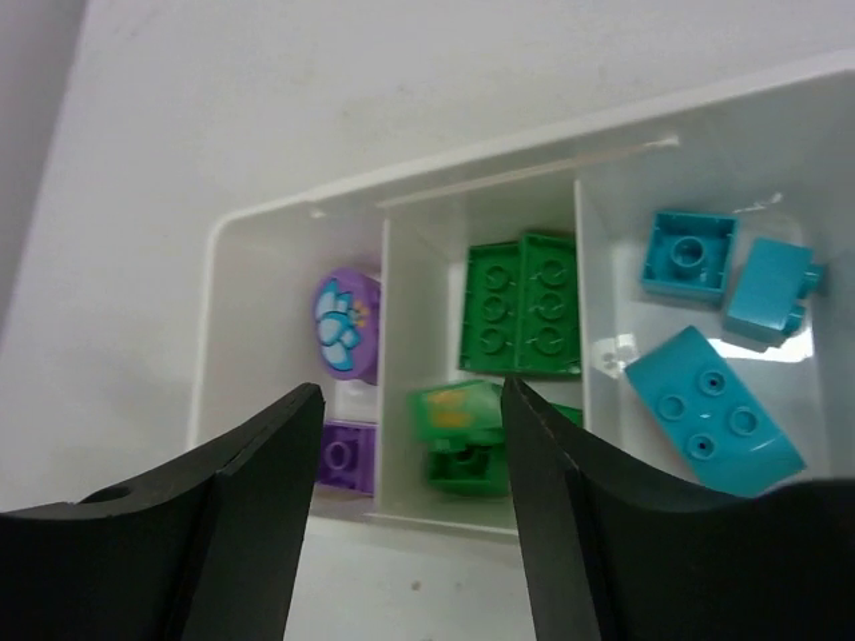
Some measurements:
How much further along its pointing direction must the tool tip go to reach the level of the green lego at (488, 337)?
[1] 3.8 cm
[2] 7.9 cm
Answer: 2
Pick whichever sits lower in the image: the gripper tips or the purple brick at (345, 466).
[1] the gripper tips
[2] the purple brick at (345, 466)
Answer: 2
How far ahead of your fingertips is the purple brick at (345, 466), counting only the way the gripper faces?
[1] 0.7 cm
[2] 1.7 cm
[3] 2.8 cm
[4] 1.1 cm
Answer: 3
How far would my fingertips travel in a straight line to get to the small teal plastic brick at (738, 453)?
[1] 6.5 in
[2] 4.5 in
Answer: 2
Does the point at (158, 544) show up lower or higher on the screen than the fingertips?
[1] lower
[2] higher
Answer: 1
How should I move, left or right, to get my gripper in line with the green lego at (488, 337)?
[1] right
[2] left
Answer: 1
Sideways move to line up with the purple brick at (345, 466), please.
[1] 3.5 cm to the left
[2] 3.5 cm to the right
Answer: 1
